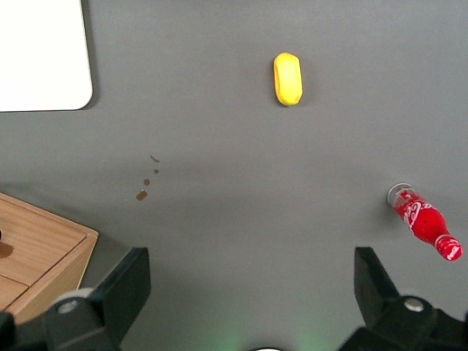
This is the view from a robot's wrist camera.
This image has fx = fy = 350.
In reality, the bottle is 4.9cm wide.
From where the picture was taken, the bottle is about 49.4cm away.
